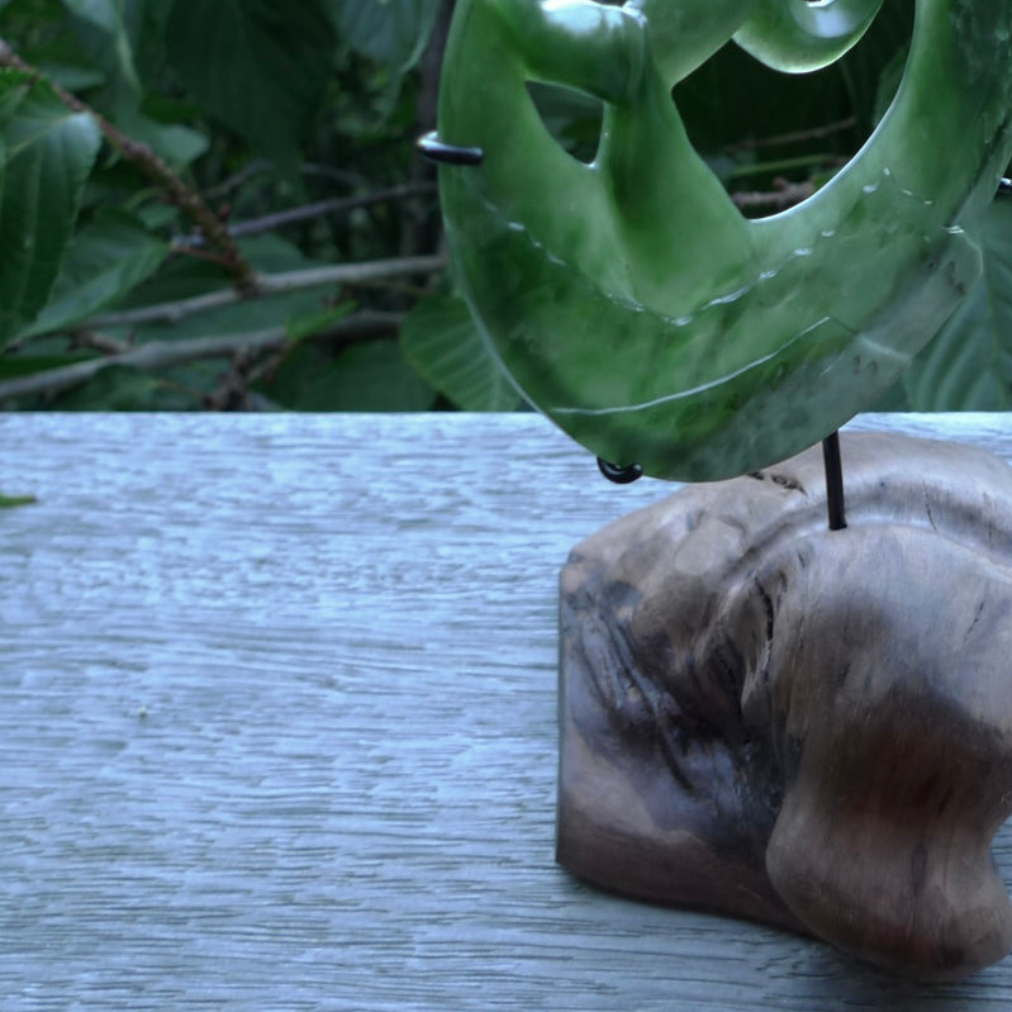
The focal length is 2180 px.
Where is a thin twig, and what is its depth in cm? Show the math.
Position in the image: (271, 289)
Edge pixels: (82, 324), (441, 259)
Span in pixels = sqrt((441 - 82)^2 + (324 - 259)^2) = 365 px
Real span: about 10.0 cm
Depth = focal length * real span / span in pixels = 2180 * 10.0 / 365 = 59.7 cm
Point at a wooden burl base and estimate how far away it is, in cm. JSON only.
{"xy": [816, 697], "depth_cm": 37.4}
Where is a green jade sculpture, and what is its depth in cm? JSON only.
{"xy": [647, 207], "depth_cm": 36.9}
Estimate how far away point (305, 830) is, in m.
0.41
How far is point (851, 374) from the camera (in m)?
0.38
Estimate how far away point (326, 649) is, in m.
0.44
